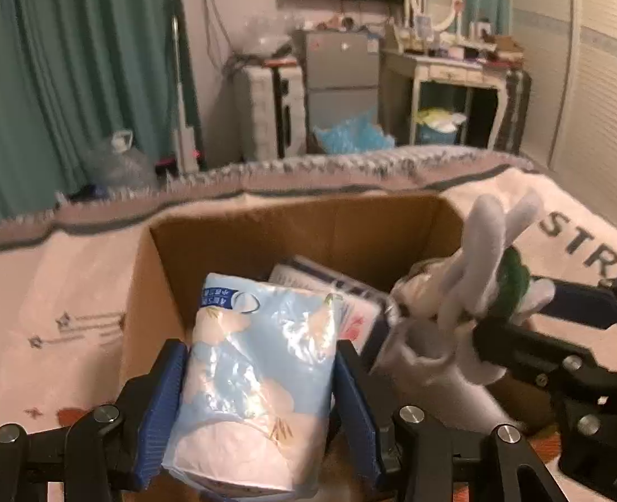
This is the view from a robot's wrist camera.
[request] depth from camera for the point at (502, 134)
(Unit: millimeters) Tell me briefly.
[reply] The camera is 1964 mm from the point at (502, 134).
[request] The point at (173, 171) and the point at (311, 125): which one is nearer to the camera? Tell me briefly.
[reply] The point at (311, 125) sits closer.
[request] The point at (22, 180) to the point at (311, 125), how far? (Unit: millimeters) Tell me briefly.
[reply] Just about 1436 mm.
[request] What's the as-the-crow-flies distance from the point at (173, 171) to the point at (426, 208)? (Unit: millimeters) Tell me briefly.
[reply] Best guess: 1920 mm.
